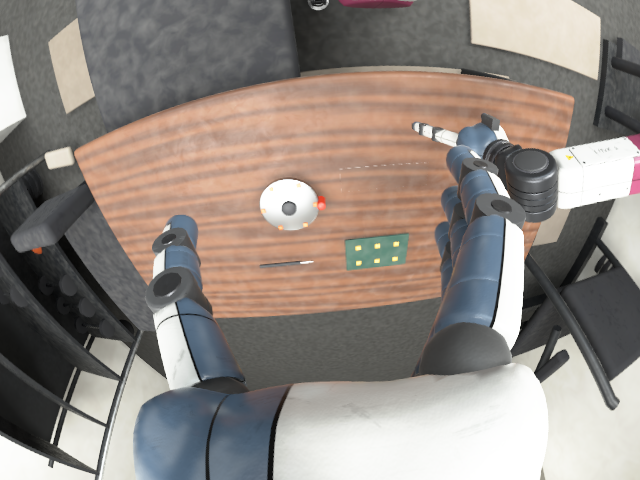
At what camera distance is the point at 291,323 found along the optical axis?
237.0cm

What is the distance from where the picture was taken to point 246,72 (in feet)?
1.936

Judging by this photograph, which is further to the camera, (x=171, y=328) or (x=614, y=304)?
(x=614, y=304)

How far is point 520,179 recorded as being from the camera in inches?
9.14

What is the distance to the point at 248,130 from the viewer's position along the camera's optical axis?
1.914ft

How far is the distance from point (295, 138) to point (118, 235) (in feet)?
2.341

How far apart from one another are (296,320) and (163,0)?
2370 millimetres

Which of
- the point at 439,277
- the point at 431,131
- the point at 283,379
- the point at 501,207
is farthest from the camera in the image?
the point at 283,379

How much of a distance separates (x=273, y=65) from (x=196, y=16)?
0.266 metres

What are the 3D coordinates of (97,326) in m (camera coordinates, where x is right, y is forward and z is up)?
(-2.059, 1.775, -0.801)

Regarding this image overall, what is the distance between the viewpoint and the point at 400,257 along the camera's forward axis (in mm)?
843

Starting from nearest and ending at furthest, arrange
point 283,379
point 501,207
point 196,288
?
point 501,207 < point 196,288 < point 283,379

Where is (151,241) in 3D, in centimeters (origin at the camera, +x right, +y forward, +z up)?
(-57.3, 78.4, -0.5)

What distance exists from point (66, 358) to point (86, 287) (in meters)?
0.977

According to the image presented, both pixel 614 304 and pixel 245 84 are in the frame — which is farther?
pixel 614 304

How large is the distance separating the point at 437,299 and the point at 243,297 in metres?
1.890

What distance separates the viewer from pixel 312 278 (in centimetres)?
90.7

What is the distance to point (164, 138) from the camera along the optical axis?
1.882ft

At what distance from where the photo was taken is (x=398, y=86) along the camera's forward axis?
523 millimetres

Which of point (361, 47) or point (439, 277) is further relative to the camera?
point (361, 47)

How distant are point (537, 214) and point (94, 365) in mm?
2729

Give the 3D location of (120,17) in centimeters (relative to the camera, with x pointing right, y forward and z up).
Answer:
(-57.3, 41.6, 63.9)

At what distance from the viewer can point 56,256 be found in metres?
1.295
